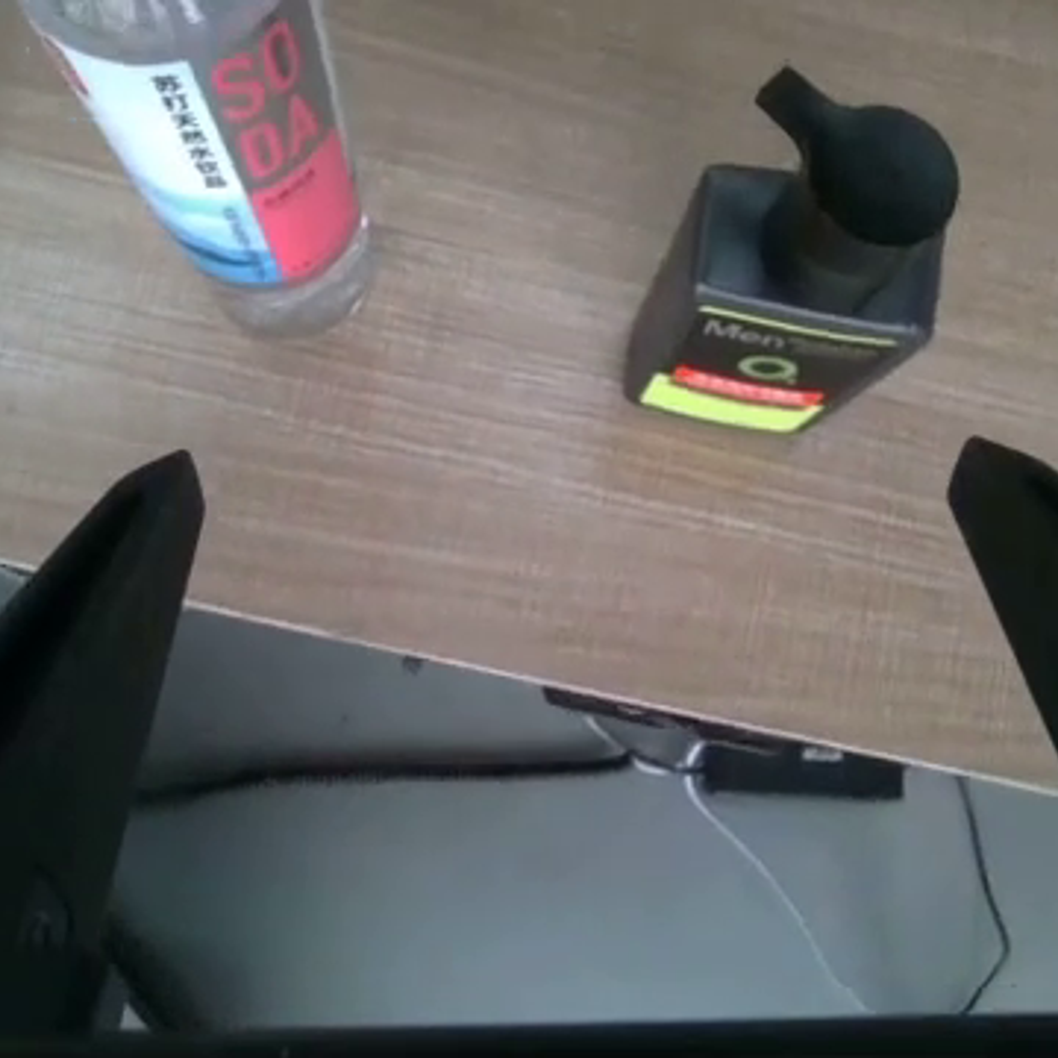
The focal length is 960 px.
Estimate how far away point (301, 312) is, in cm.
30.2
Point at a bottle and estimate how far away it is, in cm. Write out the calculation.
Position in the image: (789, 307)
Opposite edges: (683, 225), (934, 317)
Apparent span = sqrt((934 - 683)^2 + (317 - 225)^2) = 267 px
Real span ≈ 6.4 cm
Depth = focal length * real span / apparent span = 960 * 6.4 / 267 = 23.0 cm
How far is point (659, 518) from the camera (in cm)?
32.1
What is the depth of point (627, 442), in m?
0.323
